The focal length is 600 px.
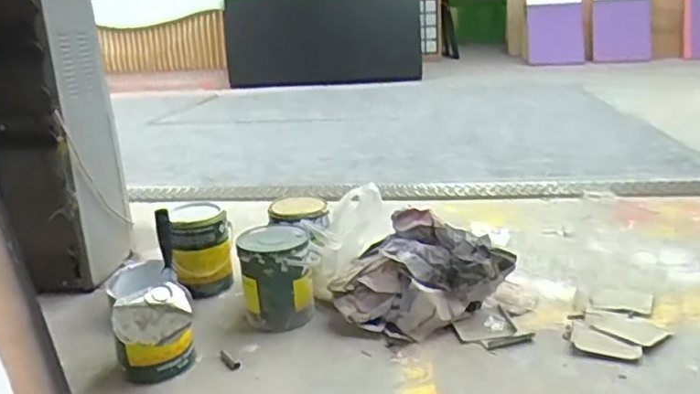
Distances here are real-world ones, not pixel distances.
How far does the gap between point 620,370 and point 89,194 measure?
4.497 ft

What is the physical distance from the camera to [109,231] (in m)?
1.739

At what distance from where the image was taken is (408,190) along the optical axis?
89.21 inches

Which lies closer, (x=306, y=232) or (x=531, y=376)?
(x=531, y=376)

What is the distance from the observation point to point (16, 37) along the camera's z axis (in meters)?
1.424

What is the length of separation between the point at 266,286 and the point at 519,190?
1.259 meters

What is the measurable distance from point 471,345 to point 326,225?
1.574ft

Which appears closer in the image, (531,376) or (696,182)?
(531,376)

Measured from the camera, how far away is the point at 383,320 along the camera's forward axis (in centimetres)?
132.7

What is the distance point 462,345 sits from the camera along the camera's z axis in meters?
1.323

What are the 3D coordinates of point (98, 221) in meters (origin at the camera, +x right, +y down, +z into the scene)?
(-0.701, 0.069, 1.685)

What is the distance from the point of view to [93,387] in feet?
3.872

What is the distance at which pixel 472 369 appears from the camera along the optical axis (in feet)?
3.987

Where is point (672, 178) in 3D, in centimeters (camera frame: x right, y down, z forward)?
(129.5, -7.4, 242.7)

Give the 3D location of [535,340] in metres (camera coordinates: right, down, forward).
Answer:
(0.403, 0.312, 1.313)

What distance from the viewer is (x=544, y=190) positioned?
229.3cm

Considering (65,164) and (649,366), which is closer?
(649,366)

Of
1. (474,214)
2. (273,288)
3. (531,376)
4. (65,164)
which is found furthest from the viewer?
(474,214)

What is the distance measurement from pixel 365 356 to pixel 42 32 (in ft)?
3.575

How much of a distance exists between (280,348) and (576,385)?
1.996 feet

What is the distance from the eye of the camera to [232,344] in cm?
137.3

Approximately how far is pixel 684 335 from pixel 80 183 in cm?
151.7

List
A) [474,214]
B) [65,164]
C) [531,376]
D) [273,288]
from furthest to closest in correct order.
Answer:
[474,214] → [65,164] → [273,288] → [531,376]
